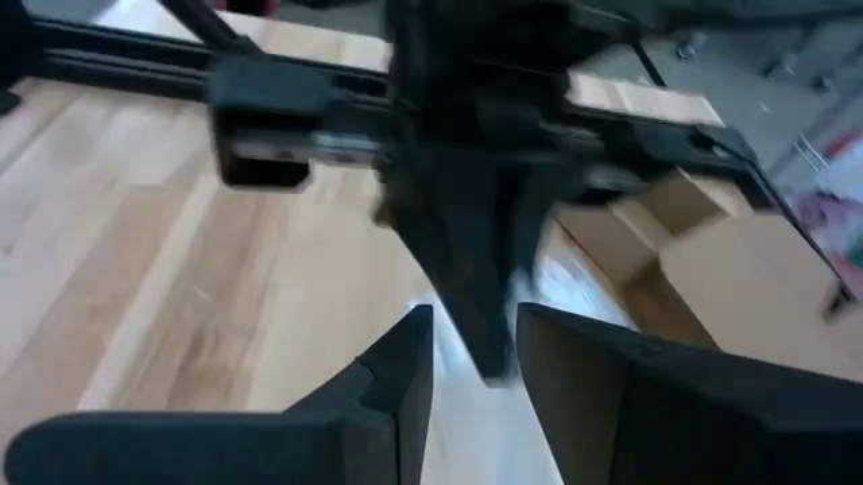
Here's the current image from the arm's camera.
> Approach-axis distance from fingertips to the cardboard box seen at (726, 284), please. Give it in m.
About 0.183 metres.
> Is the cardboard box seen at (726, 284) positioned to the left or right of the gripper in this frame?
Right.
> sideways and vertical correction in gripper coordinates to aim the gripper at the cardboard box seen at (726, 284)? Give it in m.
0.197 metres right, 0.079 metres down.
